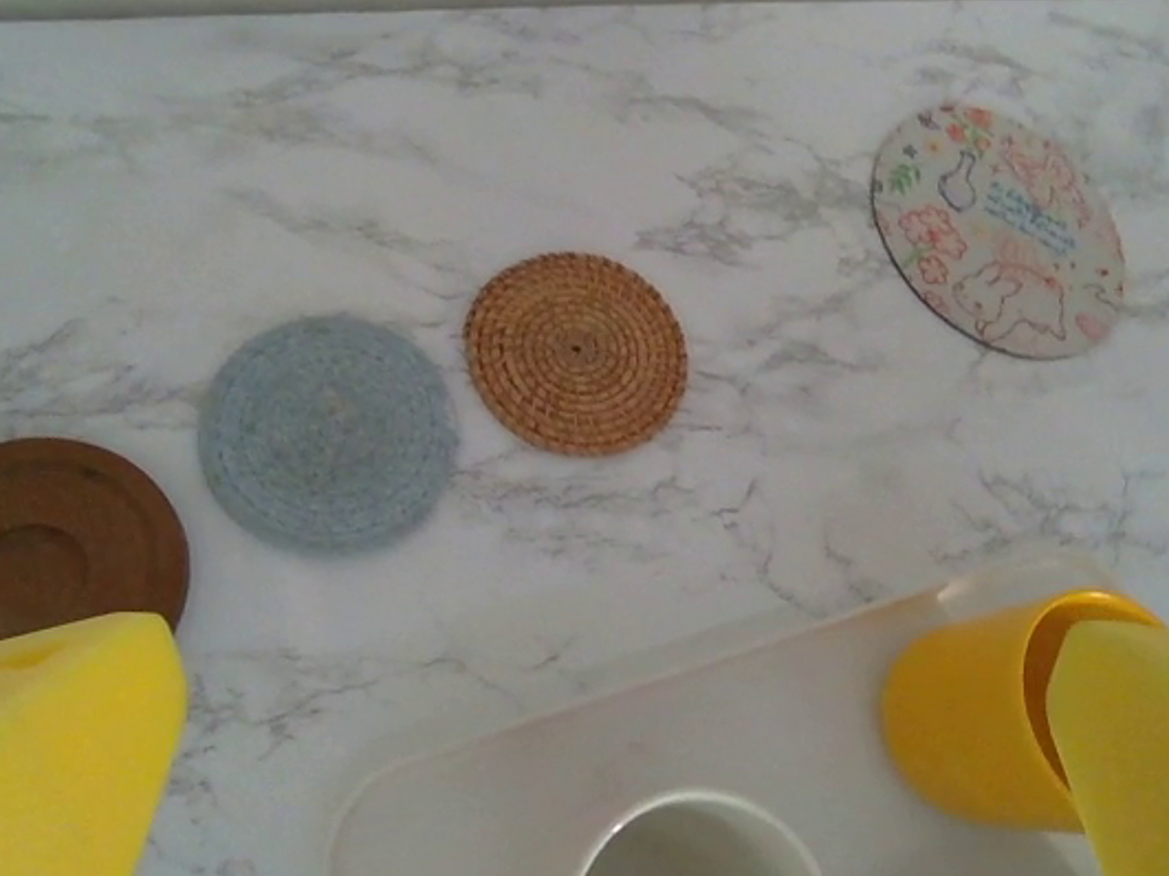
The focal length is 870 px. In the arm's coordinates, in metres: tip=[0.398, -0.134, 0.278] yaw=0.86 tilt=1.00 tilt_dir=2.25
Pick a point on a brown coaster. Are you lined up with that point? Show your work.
Brown coaster: at (577, 355)
Going straight down, the gripper lands at: (434, 774)
Gap right in the image ≈ 0.049 m
Gap up in the image ≈ 0.184 m
Image right, in the arm's axes = (cos(yaw), sin(yaw)) = (cos(0.86), sin(0.86)) = (0.652, 0.758)
Image up, in the arm's axes = (-sin(yaw), cos(yaw)) = (-0.758, 0.652)
Move = gap right · image right + gap up · image up = 0.049 · (0.652, 0.758) + 0.184 · (-0.758, 0.652) = (-0.108, 0.157) m
Goal = tip + move = (0.398, -0.134) + (-0.108, 0.157) = (0.290, 0.023) m
Distance to move = √((-0.108)² + 0.157²) = 0.191 m
Lined up (within 0.02 m)? 0.191 ≥ 0.02, so no
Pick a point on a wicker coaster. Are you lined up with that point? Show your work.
Wicker coaster: at (329, 439)
Going straight down, the gripper lands at: (434, 774)
Gap right in the image ≈ -0.057 m
Gap up in the image ≈ 0.128 m
Image right, in the arm's axes = (cos(yaw), sin(yaw)) = (cos(0.86), sin(0.86)) = (0.652, 0.758)
Image up, in the arm's axes = (-sin(yaw), cos(yaw)) = (-0.758, 0.652)
Move = gap right · image right + gap up · image up = -0.057 · (0.652, 0.758) + 0.128 · (-0.758, 0.652) = (-0.134, 0.040) m
Goal = tip + move = (0.398, -0.134) + (-0.134, 0.040) = (0.264, -0.094) m
Distance to move = √((-0.134)² + 0.040²) = 0.140 m
Lined up (within 0.02 m)? 0.140 ≥ 0.02, so no
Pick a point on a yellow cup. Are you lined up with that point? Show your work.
Yellow cup: at (969, 740)
Going straight down, the gripper lands at: (434, 774)
Gap right in the image ≈ 0.185 m
Gap up in the image ≈ 0.013 m
Image right, in the arm's axes = (cos(yaw), sin(yaw)) = (cos(0.86), sin(0.86)) = (0.652, 0.758)
Image up, in the arm's axes = (-sin(yaw), cos(yaw)) = (-0.758, 0.652)
Move = gap right · image right + gap up · image up = 0.185 · (0.652, 0.758) + 0.013 · (-0.758, 0.652) = (0.111, 0.149) m
Goal = tip + move = (0.398, -0.134) + (0.111, 0.149) = (0.509, 0.015) m
Distance to move = √(0.111² + 0.149²) = 0.186 m
Lined up (within 0.02 m)? 0.186 ≥ 0.02, so no
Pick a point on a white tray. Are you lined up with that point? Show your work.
White tray: at (470, 835)
Going straight down, the gripper lands at: (434, 774)
Gap right in the image ≈ 0.015 m
Gap up in the image ≈ -0.020 m
Image right, in the arm's axes = (cos(yaw), sin(yaw)) = (cos(0.86), sin(0.86)) = (0.652, 0.758)
Image up, in the arm's axes = (-sin(yaw), cos(yaw)) = (-0.758, 0.652)
Move = gap right · image right + gap up · image up = 0.015 · (0.652, 0.758) + (-0.020) · (-0.758, 0.652) = (0.025, -0.002) m
Goal = tip + move = (0.398, -0.134) + (0.025, -0.002) = (0.423, -0.136) m
Distance to move = √(0.025² + (-0.002)²) = 0.025 m
Lined up (within 0.02 m)? 0.025 ≥ 0.02, so no
